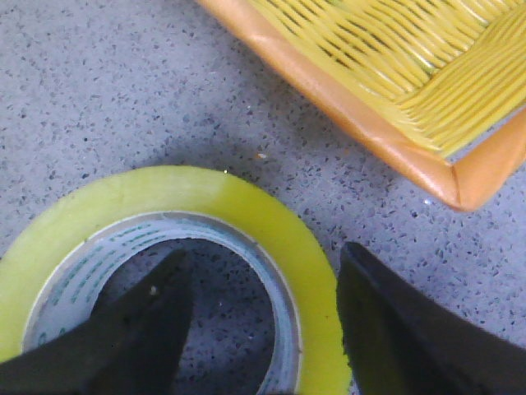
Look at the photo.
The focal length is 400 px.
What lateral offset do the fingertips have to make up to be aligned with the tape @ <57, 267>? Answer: 2.4 in left.
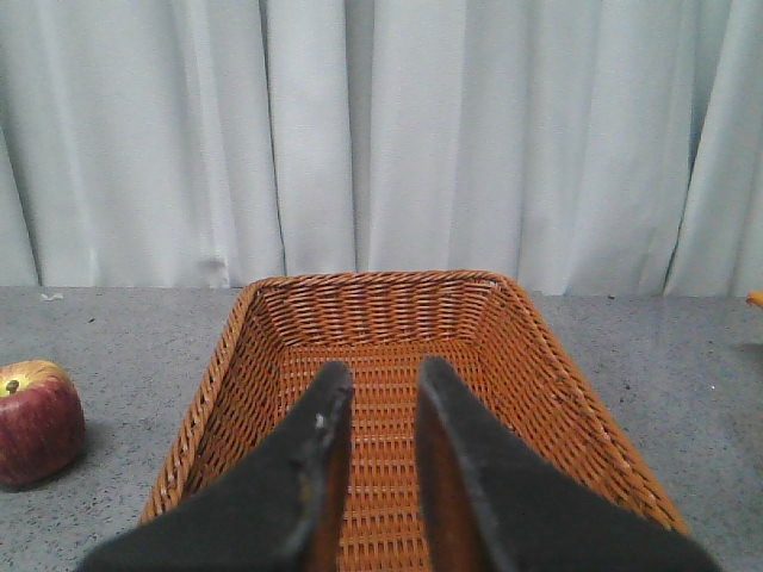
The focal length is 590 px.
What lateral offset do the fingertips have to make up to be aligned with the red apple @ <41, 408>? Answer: 8.0 in left.
